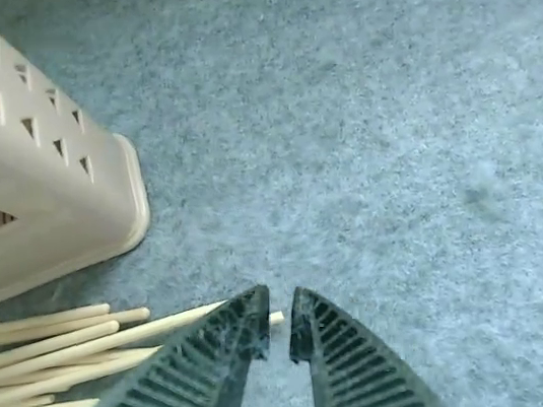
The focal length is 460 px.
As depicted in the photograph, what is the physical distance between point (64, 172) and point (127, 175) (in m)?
0.057

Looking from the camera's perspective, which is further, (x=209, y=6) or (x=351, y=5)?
(x=209, y=6)

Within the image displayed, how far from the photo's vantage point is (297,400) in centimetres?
18.7

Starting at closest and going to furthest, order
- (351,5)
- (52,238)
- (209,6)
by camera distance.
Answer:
(52,238) < (351,5) < (209,6)

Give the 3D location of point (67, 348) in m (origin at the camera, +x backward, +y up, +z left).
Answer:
(-0.217, -0.067, 0.094)

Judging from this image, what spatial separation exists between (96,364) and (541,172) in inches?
8.51

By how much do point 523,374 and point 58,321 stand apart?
0.672 ft

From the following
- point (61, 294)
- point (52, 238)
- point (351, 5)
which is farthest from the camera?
point (351, 5)

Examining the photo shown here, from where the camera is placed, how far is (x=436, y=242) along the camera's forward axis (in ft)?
0.640

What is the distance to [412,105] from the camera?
0.224 meters

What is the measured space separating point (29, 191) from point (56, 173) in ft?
0.039

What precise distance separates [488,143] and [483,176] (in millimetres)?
17

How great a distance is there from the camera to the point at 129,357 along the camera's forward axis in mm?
210

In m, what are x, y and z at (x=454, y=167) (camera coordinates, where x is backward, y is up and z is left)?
(-0.206, 0.016, -0.084)

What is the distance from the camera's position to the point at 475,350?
6.82 inches

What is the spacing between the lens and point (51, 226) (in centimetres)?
19.9

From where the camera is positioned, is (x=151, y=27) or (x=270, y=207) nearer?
(x=270, y=207)

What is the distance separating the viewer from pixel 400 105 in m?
0.226

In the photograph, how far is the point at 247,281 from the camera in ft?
0.698

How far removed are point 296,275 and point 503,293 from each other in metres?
0.087

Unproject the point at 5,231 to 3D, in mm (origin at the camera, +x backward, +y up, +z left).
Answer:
(-193, -12, 108)

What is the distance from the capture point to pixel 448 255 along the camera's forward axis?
191 mm
